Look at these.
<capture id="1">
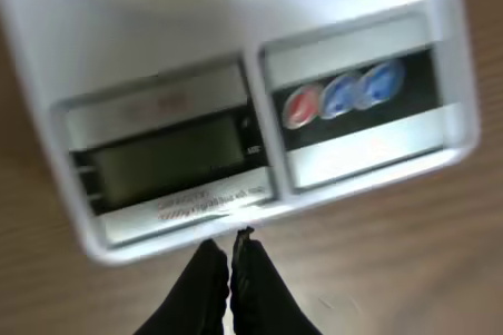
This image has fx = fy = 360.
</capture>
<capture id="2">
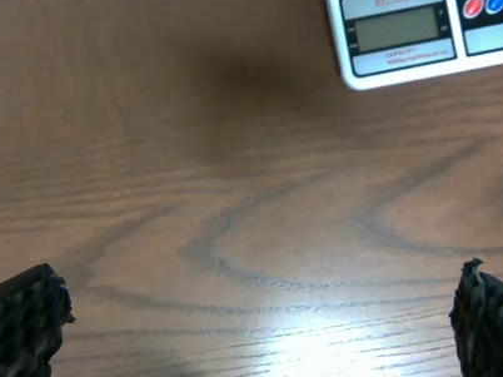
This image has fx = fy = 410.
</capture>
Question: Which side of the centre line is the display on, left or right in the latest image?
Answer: right

